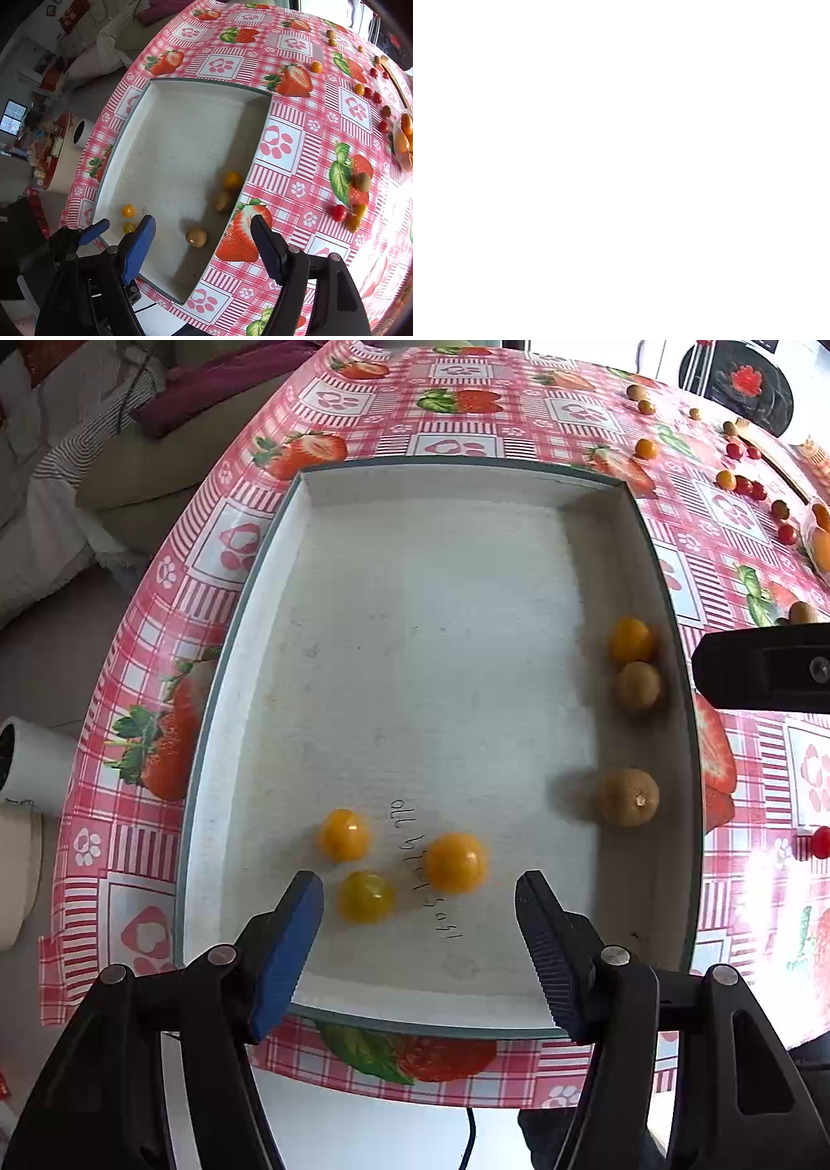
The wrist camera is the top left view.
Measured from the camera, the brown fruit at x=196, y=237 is 17.6 centimetres away.
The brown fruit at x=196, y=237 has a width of 2.6 centimetres.
